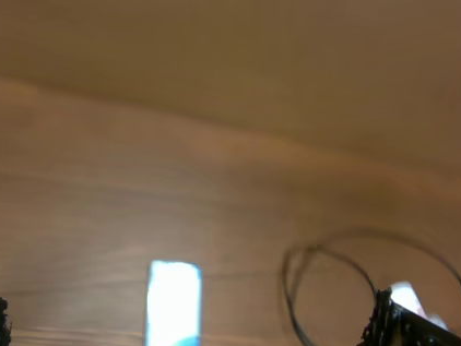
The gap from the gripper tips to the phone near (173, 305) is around 17 inches.
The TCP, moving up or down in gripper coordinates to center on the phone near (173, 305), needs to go 12 inches down.
